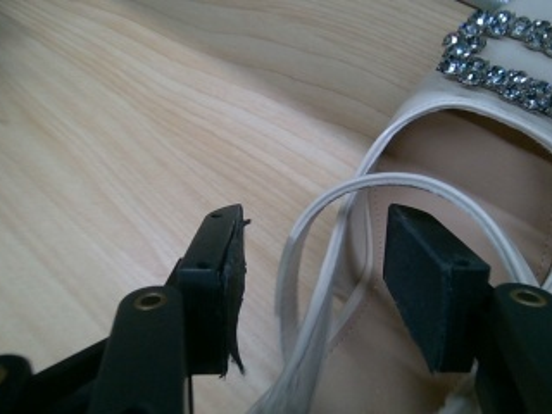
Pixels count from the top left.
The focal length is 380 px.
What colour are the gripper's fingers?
Black
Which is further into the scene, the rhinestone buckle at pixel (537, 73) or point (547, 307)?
The rhinestone buckle at pixel (537, 73), it's more distant.
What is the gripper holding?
Nothing; its jaws are open.
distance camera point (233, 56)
Its depth is about 0.195 metres.
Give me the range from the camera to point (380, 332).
0.149 metres.
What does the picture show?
A black two-fingered gripper is open around the thin strap of a pale shoe with a sparkly rhinestone ornament, on a light wood-grain surface.
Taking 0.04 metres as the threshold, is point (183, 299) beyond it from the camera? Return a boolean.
true
